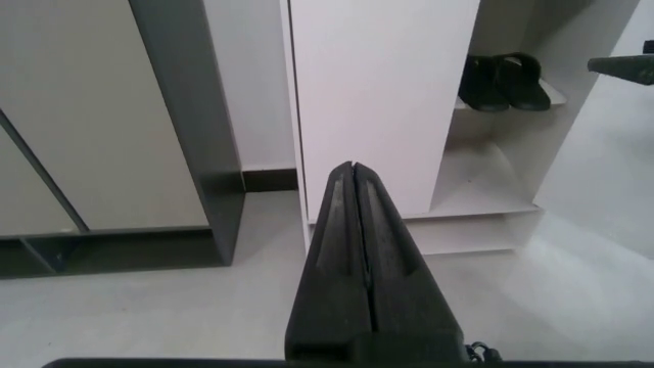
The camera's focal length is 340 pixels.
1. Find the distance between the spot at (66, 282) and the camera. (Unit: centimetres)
58.5 cm
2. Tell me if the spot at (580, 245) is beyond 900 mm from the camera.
nope
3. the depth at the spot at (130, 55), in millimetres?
356 mm
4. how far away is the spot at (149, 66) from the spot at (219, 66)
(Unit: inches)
8.8 in
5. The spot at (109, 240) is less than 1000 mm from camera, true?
yep
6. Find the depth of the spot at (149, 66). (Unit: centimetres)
36.4 cm
